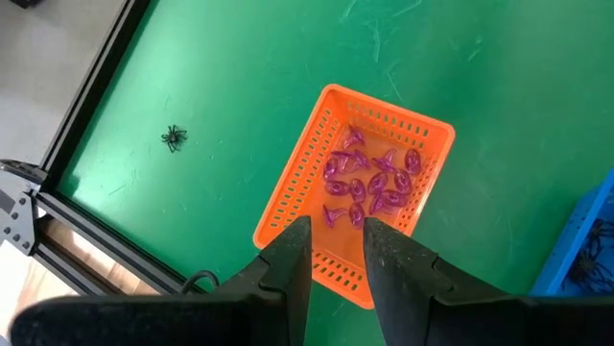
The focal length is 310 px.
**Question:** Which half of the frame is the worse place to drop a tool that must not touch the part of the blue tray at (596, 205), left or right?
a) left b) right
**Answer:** b) right

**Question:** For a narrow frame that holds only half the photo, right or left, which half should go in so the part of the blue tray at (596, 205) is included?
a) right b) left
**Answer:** a) right

